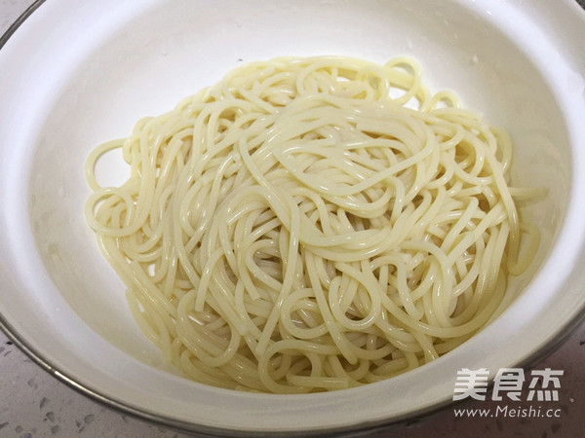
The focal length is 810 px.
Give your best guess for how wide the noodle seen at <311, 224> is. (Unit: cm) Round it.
13 cm
